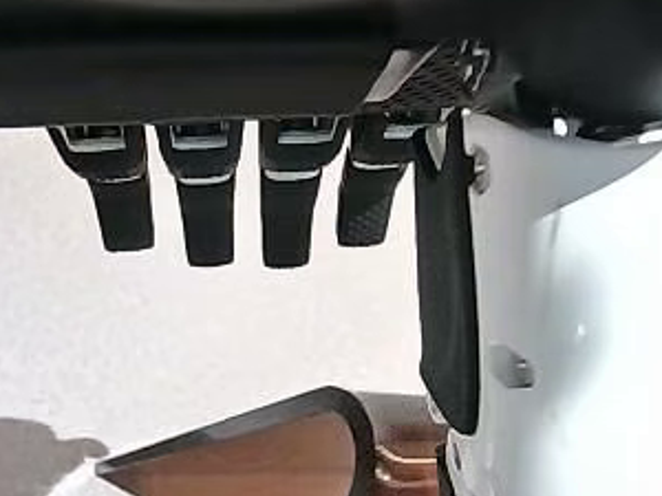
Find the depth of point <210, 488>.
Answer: Roughly 558 mm.
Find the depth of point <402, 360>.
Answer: Roughly 747 mm.
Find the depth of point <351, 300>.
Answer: Roughly 754 mm.
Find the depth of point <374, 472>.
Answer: Roughly 235 mm.
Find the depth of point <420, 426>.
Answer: Roughly 254 mm.
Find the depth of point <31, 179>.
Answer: Roughly 617 mm.
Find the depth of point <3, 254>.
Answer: About 565 mm from the camera.
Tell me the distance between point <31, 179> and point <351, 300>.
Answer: Estimated: 343 mm.
